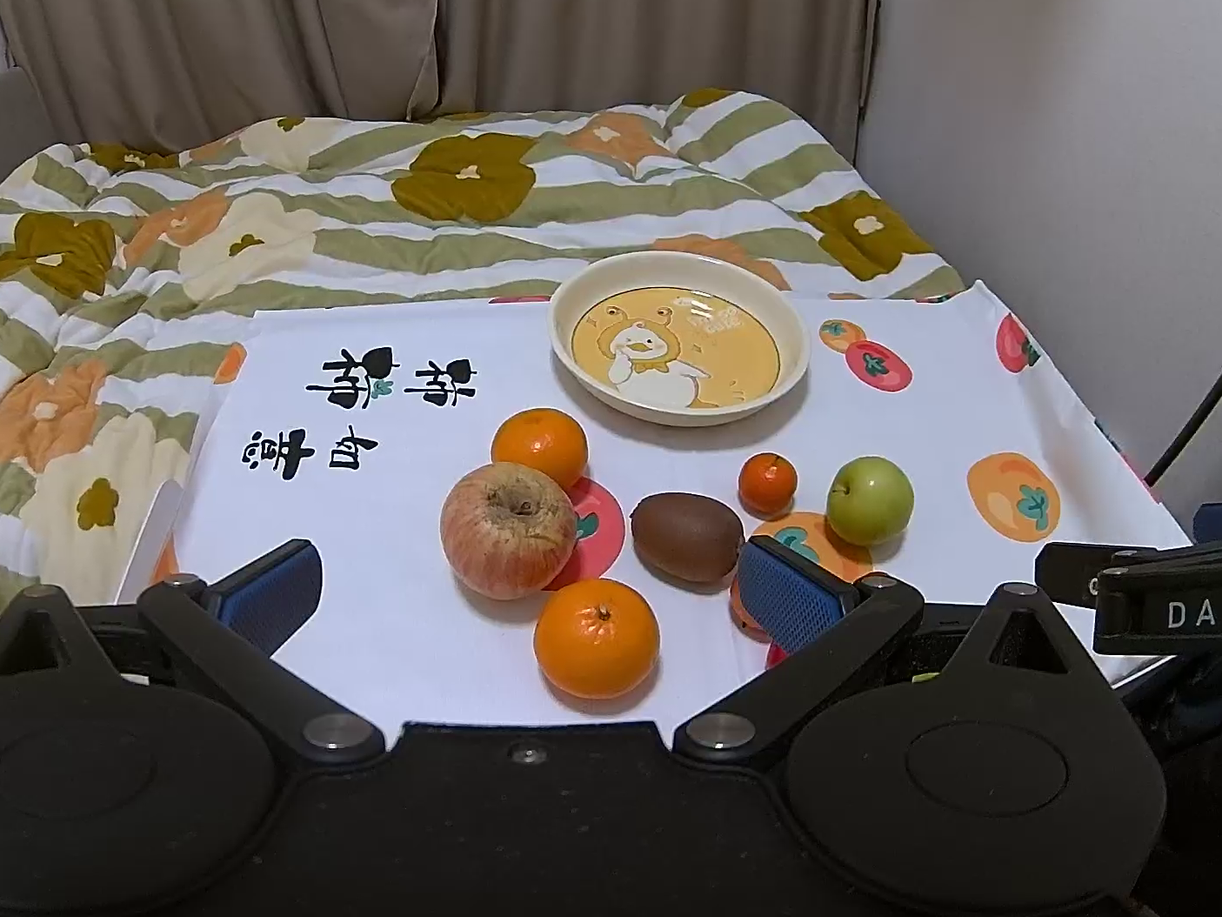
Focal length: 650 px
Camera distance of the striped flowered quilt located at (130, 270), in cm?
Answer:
approx. 97.5 centimetres
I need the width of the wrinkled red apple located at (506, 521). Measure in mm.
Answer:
approx. 69 millimetres
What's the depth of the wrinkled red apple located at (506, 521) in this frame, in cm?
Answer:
approx. 31.6 centimetres
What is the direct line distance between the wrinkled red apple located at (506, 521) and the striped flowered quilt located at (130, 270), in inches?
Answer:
approx. 39.3 inches
